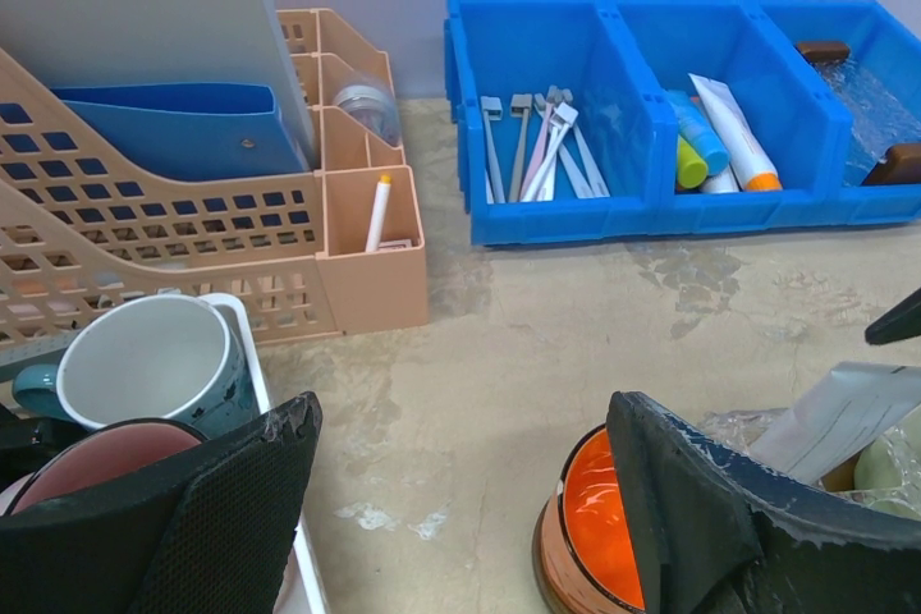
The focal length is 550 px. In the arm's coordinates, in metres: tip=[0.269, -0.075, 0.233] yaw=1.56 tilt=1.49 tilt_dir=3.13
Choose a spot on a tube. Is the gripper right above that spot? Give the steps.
Tube: pixel (754, 169)
Spot straight below the gripper: (465, 585)
Offset right in the image ≈ 0.240 m
Offset up in the image ≈ 0.327 m
Image right, in the arm's axes = (cos(yaw), sin(yaw)) = (cos(1.56), sin(1.56)) = (0.011, 1.000)
Image up, in the arm's axes = (-sin(yaw), cos(yaw)) = (-1.000, 0.011)
Move = offset right · image right + offset up · image up = 0.240 · (0.011, 1.000) + 0.327 · (-1.000, 0.011) = (-0.324, 0.244) m
Goal = tip + move = (0.269, -0.075) + (-0.324, 0.244) = (-0.055, 0.169) m
Distance to move = √((-0.324)² + 0.244²) = 0.406 m
Lined up (within 0.02 m)? 0.406 ≥ 0.02, so no
